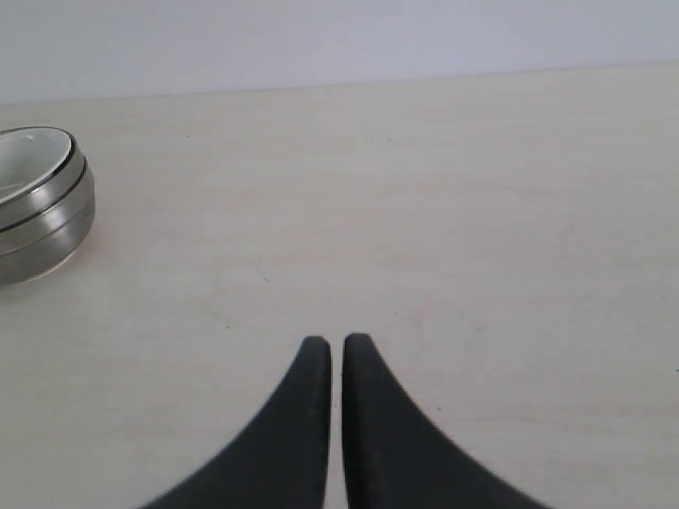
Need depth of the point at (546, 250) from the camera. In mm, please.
376 mm
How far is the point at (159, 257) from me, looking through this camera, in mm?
413 mm
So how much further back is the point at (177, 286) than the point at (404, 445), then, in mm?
311 mm
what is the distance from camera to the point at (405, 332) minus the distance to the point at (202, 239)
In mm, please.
-98 mm
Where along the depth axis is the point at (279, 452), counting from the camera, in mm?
71 mm
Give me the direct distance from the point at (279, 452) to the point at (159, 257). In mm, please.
367 mm
